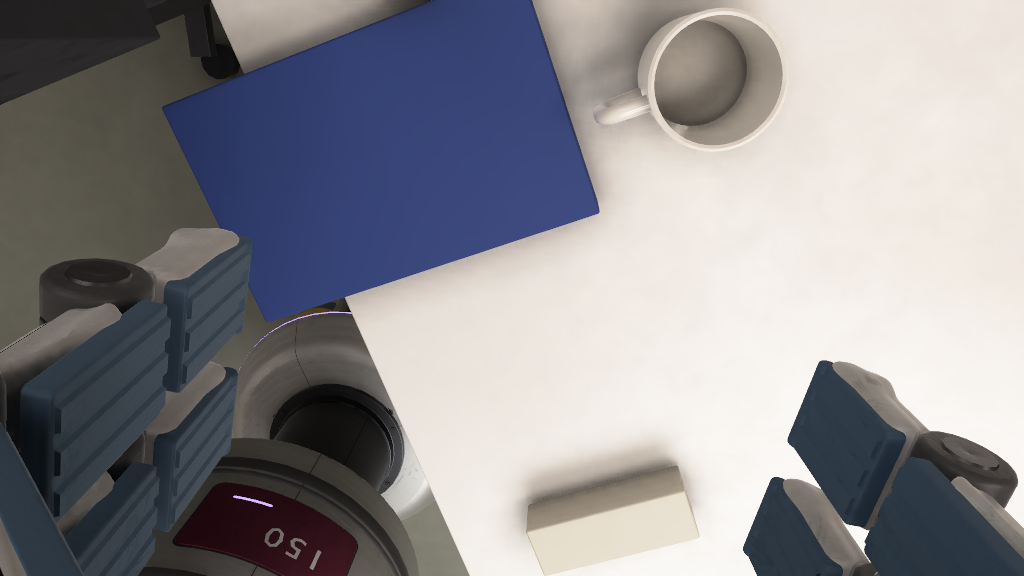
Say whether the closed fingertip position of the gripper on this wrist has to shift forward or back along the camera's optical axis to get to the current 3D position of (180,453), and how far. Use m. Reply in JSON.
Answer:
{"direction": "back", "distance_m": 0.023}

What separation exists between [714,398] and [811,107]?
246 mm

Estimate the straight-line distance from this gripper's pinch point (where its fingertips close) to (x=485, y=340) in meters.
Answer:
0.481

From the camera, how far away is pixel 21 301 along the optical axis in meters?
1.488

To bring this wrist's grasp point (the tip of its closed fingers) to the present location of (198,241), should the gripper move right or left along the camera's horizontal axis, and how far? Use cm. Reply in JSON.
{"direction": "left", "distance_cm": 5.5}

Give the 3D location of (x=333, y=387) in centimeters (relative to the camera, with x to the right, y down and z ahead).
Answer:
(-25.1, 14.0, 104.6)

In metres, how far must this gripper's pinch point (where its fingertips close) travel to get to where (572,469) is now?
0.536

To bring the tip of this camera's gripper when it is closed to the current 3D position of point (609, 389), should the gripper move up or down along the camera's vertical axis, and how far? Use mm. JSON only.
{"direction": "down", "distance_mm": 61}

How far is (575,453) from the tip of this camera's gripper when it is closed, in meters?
0.527

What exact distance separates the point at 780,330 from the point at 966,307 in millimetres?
144

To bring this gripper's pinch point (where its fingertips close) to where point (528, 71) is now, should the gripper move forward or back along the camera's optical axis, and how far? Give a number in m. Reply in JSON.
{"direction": "forward", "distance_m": 0.373}

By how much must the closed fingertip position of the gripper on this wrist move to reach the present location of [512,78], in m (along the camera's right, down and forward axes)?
(-0.001, -0.173, 0.375)

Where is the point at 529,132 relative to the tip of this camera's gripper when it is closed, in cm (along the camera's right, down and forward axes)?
(1.2, -13.7, 38.7)

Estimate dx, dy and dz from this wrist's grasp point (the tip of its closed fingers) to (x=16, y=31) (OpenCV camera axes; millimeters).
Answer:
(-242, -150, 214)

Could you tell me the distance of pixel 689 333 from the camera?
0.614 meters

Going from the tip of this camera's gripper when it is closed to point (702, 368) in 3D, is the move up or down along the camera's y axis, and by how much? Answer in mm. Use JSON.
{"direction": "down", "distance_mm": 42}

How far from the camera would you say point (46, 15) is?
0.386 m

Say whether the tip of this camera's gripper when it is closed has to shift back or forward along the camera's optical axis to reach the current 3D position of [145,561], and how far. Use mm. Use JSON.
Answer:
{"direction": "back", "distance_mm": 28}

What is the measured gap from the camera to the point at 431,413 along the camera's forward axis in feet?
2.146

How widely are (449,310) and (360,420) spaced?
463 millimetres
